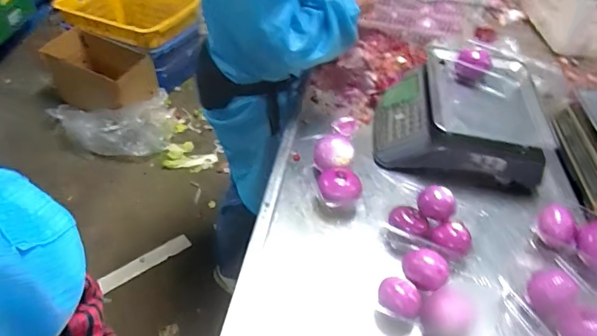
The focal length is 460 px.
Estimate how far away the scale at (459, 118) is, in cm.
100.3
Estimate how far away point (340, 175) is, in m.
0.831
